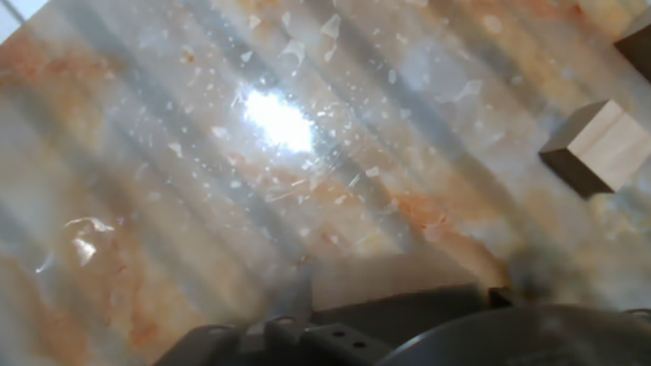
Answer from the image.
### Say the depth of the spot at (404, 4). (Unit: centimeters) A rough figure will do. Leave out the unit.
29

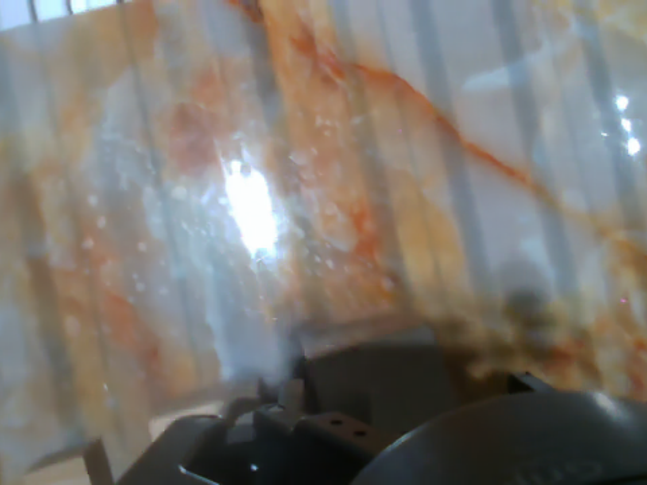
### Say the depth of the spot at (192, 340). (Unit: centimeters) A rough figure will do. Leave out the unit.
32

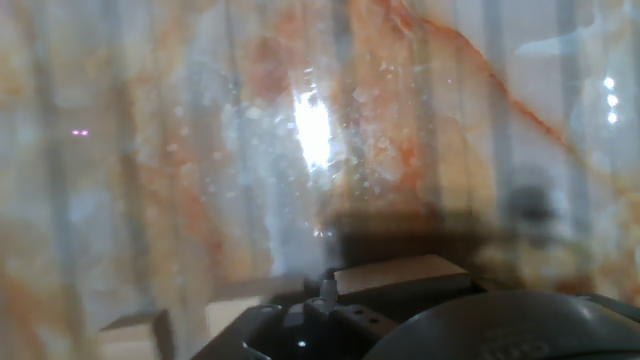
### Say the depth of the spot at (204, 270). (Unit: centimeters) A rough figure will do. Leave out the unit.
28

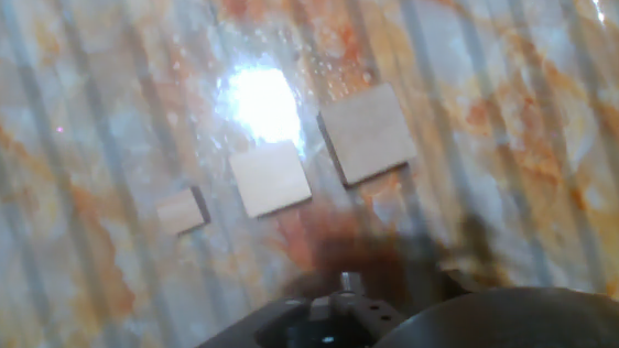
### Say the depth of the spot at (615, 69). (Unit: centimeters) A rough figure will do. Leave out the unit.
43

